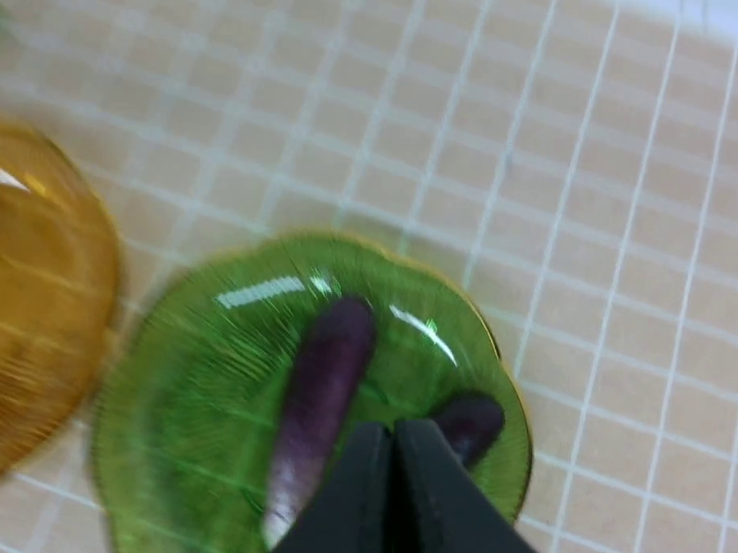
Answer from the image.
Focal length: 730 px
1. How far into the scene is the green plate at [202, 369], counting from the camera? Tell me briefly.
Depth: 45.9 cm.
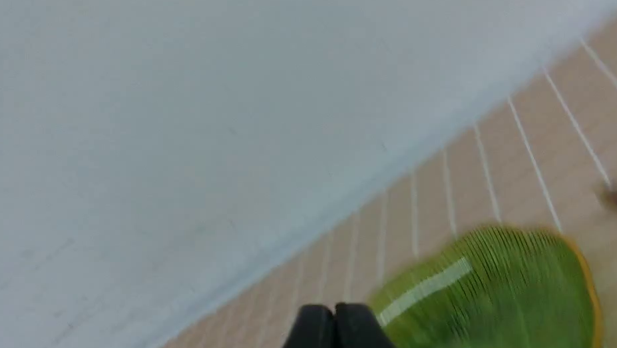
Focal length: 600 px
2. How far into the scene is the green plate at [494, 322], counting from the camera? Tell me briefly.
Depth: 47.3 cm.
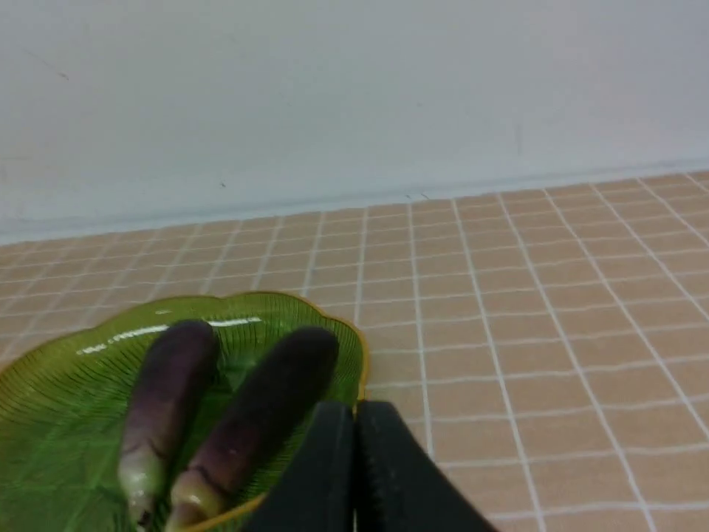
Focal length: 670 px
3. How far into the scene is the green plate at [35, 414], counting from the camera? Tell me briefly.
Depth: 43.1 cm.
